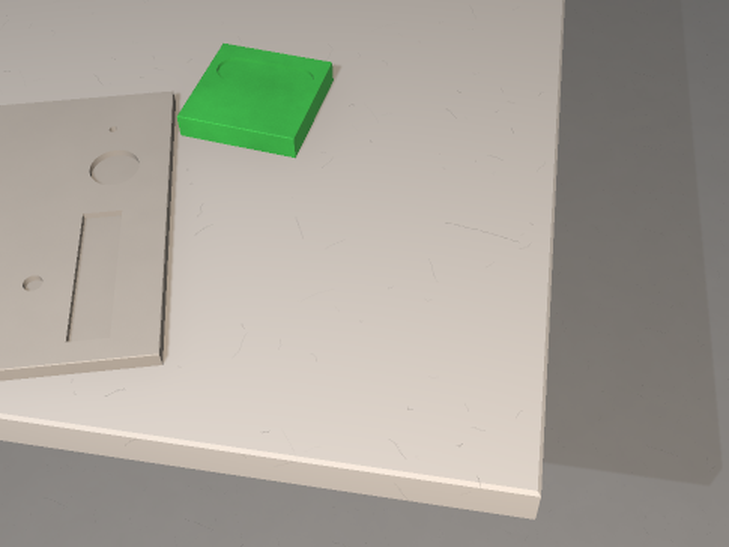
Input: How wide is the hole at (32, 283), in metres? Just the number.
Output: 0.011
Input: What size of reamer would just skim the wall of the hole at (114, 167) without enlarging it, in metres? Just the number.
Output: 0.031
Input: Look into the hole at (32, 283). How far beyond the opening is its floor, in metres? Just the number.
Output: 0.005
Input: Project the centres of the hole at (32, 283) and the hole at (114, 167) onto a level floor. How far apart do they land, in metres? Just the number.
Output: 0.097
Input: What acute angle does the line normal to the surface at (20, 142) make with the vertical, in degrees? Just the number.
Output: 0
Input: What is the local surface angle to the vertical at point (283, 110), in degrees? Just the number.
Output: 90
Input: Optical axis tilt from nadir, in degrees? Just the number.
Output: 38
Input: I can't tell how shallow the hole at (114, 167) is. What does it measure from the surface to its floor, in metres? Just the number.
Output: 0.005
